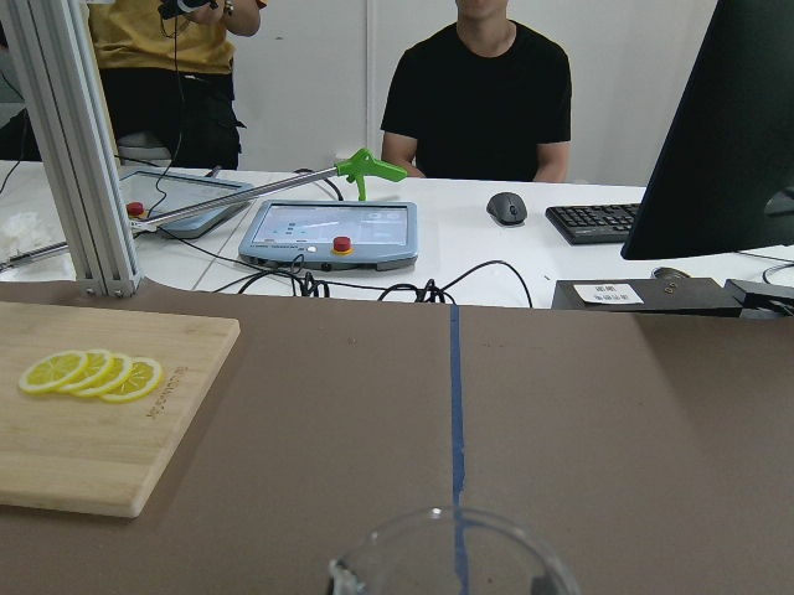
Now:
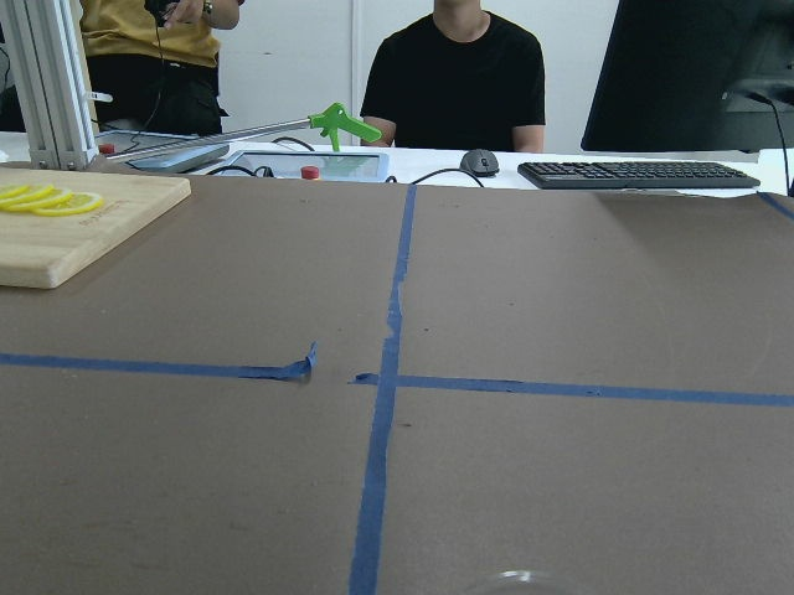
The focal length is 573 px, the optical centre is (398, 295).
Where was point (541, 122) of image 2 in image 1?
[567, 138]
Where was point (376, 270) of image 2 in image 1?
[434, 470]
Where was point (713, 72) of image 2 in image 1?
[760, 184]
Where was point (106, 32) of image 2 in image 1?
[118, 46]
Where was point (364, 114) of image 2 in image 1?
[384, 130]
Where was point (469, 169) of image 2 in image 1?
[497, 216]
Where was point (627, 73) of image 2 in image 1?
[672, 193]
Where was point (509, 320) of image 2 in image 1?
[568, 557]
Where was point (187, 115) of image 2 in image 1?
[208, 142]
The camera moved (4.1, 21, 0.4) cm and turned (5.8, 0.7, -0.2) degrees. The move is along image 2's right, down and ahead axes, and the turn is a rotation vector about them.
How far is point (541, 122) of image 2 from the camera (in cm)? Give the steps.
Same point in image 1: (567, 138)
Lens distortion: small
Without the rotation = (567, 138) rotated by (-5.8, -0.7, 0.2) degrees = (556, 200)
Parallax in y = 200 - 122 = 78 px
Pixels from centre = 200 - 295 = -95 px
Depth = (focal length * move down - pixels from centre * move ahead) / parallax = (573 * 21 - (-95) * 0.4) / 78 = (12033 - (-38)) / 78 = 12071 / 78 = 154.8 cm
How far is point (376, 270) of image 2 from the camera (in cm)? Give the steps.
Same point in image 1: (434, 470)
Lens distortion: small
Without the rotation = (434, 470) rotated by (-5.8, -0.7, 0.2) degrees = (427, 536)
Parallax in y = 536 - 270 = 266 px
Pixels from centre = 536 - 295 = 241 px
Depth = (focal length * move down - pixels from centre * move ahead) / parallax = (573 * 21 - 241 * 0.4) / 266 = (12033 - 96.4) / 266 = 11936.6 / 266 = 44.9 cm
